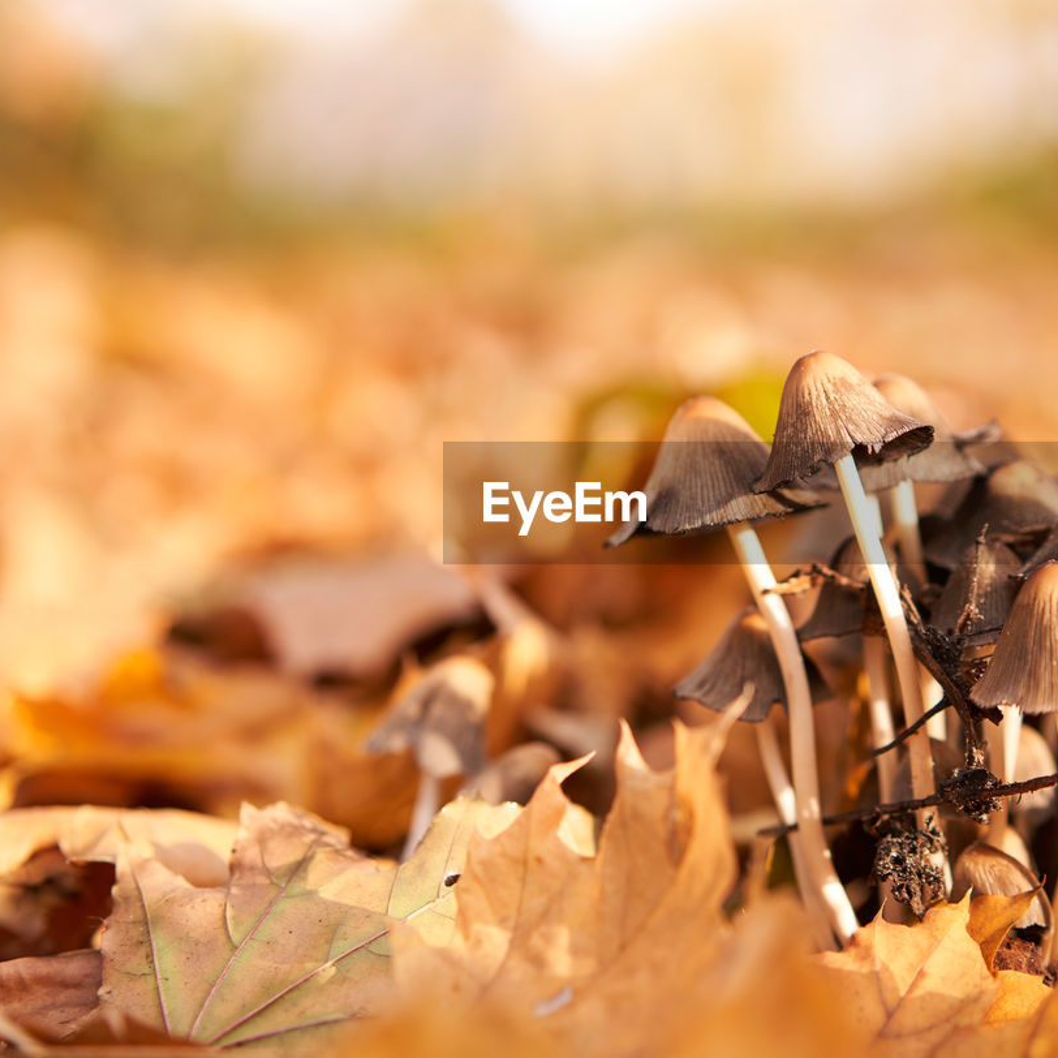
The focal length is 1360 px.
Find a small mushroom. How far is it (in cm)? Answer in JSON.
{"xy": [727, 503], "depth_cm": 21.1}
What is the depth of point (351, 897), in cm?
21.9
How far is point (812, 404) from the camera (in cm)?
20.3
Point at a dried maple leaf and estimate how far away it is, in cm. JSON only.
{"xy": [274, 928], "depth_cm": 21.3}
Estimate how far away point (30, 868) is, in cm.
26.0
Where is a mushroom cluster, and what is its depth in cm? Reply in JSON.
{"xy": [938, 637], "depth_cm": 21.2}
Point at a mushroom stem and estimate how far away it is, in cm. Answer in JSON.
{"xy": [799, 730], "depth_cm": 22.9}
